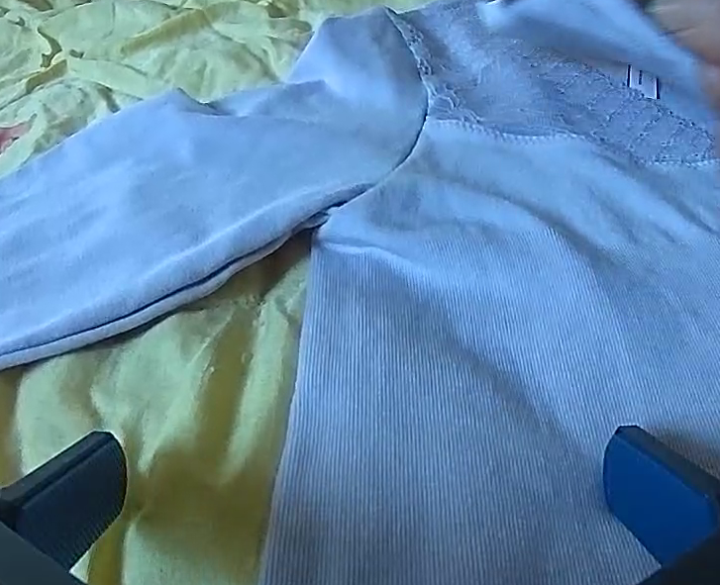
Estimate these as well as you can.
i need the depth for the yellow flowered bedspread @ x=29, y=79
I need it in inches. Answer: about 14.3 in
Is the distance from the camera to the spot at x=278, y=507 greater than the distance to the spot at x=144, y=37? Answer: no
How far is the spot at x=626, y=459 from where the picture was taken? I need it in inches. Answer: about 5.1 in
